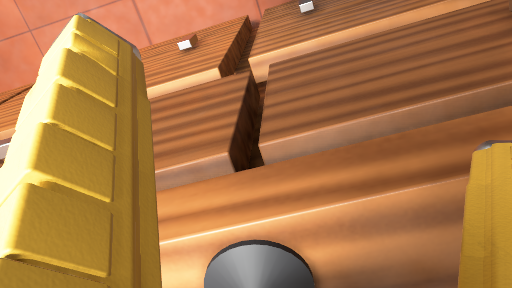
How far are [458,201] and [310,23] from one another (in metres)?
0.456

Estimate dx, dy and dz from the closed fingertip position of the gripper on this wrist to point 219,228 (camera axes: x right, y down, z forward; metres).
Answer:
(-0.026, 0.025, 0.076)

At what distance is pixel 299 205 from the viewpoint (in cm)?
20.6

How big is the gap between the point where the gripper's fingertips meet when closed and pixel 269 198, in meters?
0.087

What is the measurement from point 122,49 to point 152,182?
43mm

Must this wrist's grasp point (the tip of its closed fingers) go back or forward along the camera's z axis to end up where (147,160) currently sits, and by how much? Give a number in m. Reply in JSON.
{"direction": "back", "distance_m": 0.052}

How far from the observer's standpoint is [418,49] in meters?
0.339

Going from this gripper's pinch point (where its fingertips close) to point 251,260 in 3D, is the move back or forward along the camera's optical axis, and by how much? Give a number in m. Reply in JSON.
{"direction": "forward", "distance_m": 0.073}

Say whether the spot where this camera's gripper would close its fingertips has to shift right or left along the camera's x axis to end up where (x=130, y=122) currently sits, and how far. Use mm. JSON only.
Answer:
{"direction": "left", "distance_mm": 34}

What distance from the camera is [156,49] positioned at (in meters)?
0.886

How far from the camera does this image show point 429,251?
207mm

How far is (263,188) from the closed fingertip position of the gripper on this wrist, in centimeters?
9.8

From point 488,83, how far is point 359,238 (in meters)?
0.126

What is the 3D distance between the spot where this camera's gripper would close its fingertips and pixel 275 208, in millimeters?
78

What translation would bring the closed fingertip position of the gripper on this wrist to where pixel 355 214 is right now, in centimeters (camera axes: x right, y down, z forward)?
(4.1, 1.6, 6.6)

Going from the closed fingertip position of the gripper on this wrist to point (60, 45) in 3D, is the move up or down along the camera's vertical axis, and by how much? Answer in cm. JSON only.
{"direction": "up", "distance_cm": 4.1}

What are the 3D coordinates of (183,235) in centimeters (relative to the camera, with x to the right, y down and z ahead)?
(-3.8, 4.8, 21.4)

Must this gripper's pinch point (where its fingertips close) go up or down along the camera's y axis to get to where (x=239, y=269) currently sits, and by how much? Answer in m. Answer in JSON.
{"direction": "down", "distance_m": 0.046}

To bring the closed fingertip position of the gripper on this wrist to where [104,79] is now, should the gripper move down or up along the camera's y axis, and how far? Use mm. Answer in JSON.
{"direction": "up", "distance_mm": 32}

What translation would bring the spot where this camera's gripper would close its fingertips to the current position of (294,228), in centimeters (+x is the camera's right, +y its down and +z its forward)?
(1.2, 2.4, 7.2)
